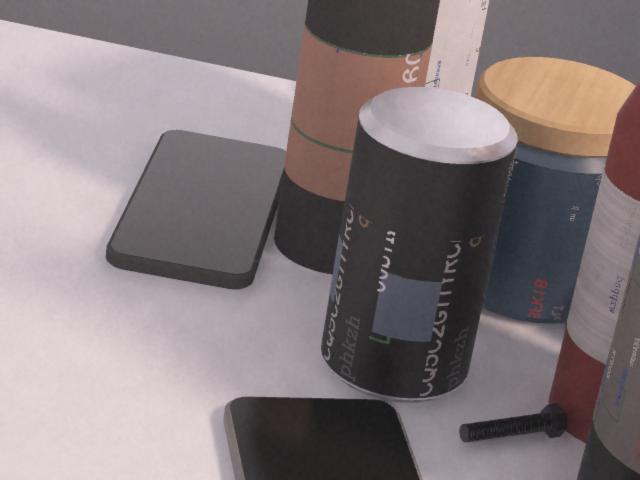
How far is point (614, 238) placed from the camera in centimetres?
70.5

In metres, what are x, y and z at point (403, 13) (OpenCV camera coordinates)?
(0.037, -0.101, 0.780)

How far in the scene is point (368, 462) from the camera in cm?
69.5

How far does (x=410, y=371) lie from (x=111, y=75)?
0.348m

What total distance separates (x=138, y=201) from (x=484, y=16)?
0.677 ft

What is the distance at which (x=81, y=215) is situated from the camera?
858 millimetres

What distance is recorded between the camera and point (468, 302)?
0.734m

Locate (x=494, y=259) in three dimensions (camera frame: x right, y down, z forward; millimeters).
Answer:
(81, 9, 813)

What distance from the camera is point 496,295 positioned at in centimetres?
81.9

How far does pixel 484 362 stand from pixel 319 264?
99 mm

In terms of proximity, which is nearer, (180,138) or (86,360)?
(86,360)

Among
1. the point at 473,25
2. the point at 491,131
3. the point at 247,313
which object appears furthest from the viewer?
the point at 473,25

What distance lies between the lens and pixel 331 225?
2.720ft

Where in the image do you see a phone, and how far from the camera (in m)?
(200, 210), 0.862 m

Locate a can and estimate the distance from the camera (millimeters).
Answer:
(416, 242), 710 millimeters

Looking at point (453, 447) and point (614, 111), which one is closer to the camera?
point (453, 447)

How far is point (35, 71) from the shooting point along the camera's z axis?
1000 mm

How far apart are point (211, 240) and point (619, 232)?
0.717ft

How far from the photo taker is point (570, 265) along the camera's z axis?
31.79 inches
